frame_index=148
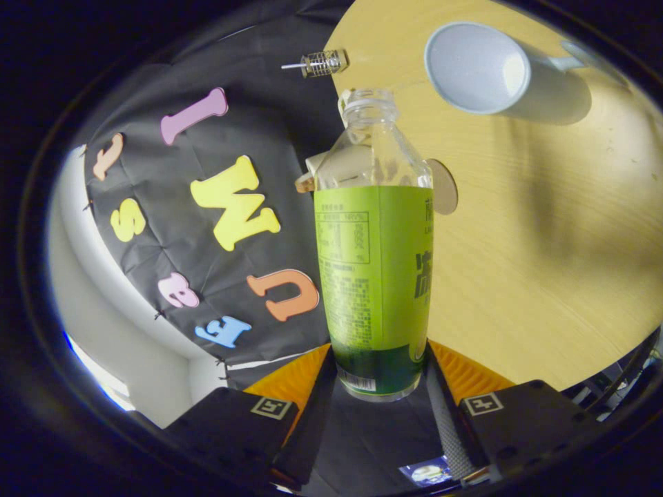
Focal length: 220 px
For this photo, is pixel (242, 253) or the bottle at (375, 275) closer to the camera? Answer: bottle at (375, 275)
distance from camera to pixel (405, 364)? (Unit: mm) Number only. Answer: 100
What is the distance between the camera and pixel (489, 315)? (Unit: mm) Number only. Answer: 306
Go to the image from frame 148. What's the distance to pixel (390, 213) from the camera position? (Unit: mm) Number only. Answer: 83
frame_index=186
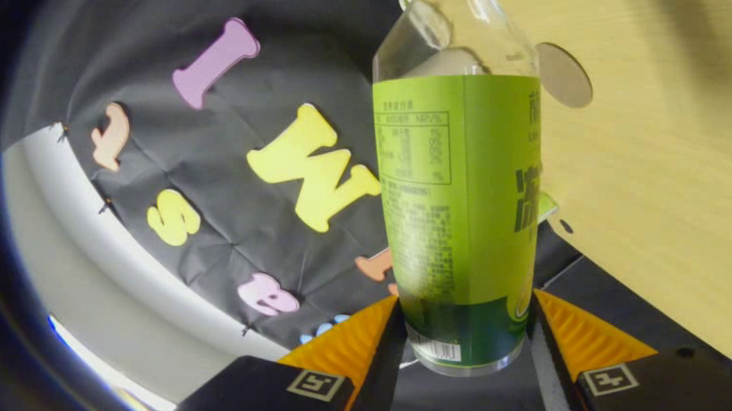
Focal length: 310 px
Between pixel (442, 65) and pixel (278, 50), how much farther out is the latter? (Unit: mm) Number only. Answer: 648
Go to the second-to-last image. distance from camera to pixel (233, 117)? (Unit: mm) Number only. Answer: 594
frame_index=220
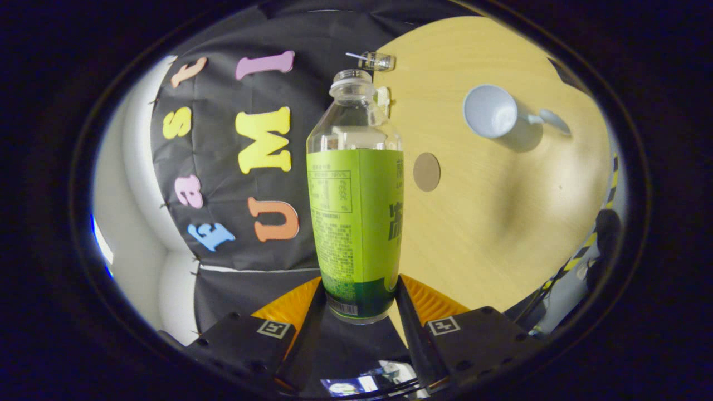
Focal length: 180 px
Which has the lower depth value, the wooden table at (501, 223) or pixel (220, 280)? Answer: wooden table at (501, 223)
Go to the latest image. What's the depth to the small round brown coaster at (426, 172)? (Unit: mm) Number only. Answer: 421
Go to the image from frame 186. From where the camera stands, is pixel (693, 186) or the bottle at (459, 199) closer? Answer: bottle at (459, 199)
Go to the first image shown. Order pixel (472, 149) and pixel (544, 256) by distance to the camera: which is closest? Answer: pixel (544, 256)
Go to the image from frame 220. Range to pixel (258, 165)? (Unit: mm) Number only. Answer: 769
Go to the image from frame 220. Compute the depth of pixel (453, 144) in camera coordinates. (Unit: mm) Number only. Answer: 321
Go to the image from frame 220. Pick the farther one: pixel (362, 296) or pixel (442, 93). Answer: pixel (442, 93)
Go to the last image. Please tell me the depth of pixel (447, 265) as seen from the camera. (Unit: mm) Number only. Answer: 357
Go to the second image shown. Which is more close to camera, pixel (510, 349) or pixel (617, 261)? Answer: pixel (510, 349)
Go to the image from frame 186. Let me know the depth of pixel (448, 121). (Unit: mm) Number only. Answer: 80
